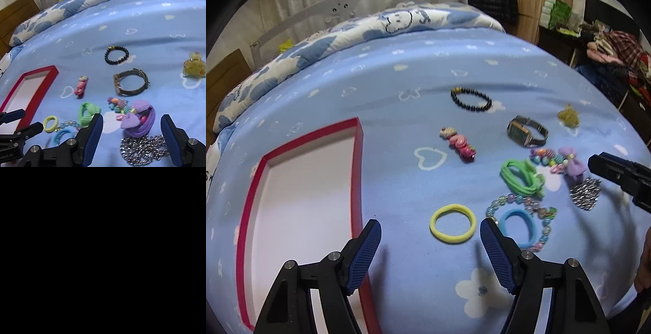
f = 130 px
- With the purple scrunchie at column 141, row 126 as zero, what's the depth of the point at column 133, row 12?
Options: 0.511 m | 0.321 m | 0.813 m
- 0.321 m
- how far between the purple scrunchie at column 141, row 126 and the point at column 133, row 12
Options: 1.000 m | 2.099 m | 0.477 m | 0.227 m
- 0.477 m
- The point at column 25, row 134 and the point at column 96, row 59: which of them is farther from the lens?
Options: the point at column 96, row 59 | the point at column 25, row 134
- the point at column 96, row 59
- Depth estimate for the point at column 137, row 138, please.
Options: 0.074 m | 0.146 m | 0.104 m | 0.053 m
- 0.146 m
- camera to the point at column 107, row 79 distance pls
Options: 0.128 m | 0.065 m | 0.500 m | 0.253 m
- 0.253 m
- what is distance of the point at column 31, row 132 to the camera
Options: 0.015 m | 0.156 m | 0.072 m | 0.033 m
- 0.156 m
